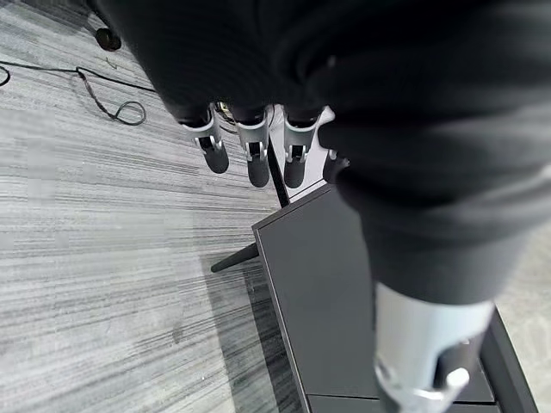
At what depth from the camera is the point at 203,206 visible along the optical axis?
816 mm

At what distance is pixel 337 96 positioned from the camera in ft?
0.20

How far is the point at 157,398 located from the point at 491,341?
0.62 meters

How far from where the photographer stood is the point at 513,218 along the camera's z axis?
5.5cm

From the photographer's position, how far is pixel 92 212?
1.957 feet

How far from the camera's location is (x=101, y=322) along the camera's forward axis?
538 millimetres

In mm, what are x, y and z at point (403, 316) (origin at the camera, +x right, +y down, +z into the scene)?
(34, 27, 76)

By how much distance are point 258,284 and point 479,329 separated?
0.82m

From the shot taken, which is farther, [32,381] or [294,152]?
[32,381]

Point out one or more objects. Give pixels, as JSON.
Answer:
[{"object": "grey striped floor", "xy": [95, 224]}]

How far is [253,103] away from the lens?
0.09m

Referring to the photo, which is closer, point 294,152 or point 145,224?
point 294,152

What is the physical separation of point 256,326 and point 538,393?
629 millimetres

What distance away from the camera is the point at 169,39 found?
6.7 cm

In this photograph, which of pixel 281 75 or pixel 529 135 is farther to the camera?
pixel 281 75

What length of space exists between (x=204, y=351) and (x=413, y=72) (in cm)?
74.5

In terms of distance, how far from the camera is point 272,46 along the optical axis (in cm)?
6.3

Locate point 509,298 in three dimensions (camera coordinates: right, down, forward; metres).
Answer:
(0.303, 0.101, 0.356)
